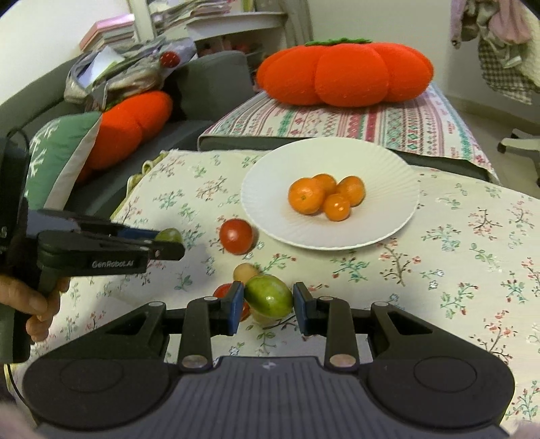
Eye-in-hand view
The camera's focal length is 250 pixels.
Prompt: Could you check if the green snowflake pillow seen at (60, 147) is to the left or right of the smaller orange cushion seen at (151, 108) in this image?
Response: left

Prompt: how far and which way, in camera directions (left/right, up/down, forward/back), is the green snowflake pillow seen at (60, 147) from the red tomato seen at (235, 232)?
Response: left: 326 mm, up: 147 mm and forward: 36 mm

Prompt: Toward the smaller orange cushion seen at (151, 108), does the red tomato seen at (235, 232) need to move up or down in the image?
Response: up

Prompt: Is the red tomato seen at (235, 232) wider than 74 mm across?
Response: no

Prompt: From where the camera sits, is the smaller orange cushion seen at (151, 108) farther or closer than the red tomato seen at (235, 232)?
Response: farther

